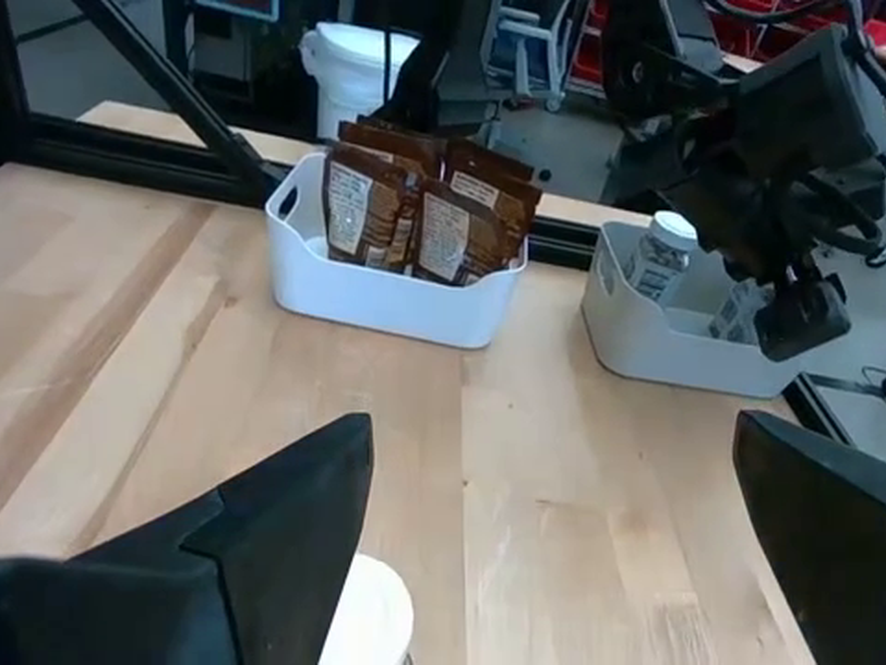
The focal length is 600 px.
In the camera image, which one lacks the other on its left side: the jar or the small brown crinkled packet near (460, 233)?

the small brown crinkled packet

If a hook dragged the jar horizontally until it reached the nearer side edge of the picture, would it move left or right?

right

